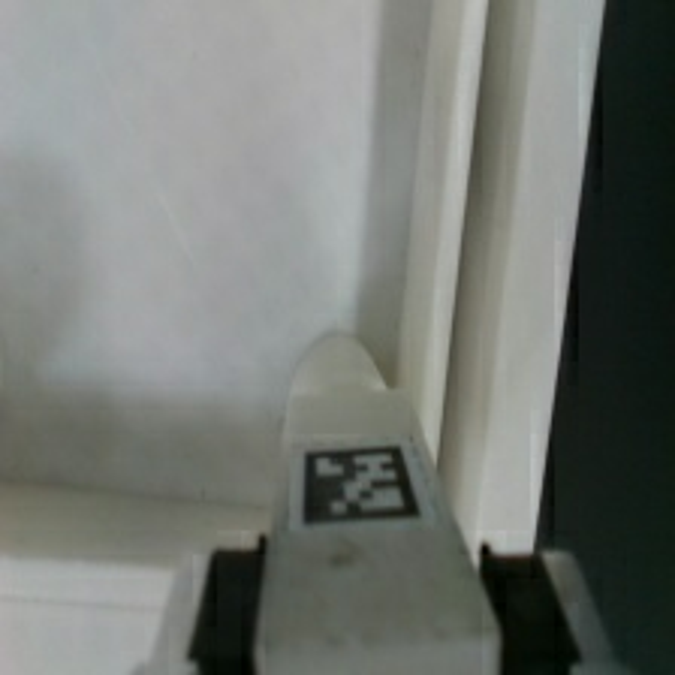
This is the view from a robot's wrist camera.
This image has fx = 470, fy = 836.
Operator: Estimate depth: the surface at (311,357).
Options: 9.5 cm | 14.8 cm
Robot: 14.8 cm
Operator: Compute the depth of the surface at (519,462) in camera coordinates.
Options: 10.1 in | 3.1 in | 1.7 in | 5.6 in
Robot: 5.6 in
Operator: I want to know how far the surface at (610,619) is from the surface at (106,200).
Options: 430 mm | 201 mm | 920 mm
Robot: 201 mm
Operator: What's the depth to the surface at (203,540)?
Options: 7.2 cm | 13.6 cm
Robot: 13.6 cm
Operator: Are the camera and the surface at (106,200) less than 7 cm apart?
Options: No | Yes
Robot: No
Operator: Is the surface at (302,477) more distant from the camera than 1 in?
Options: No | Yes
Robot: Yes
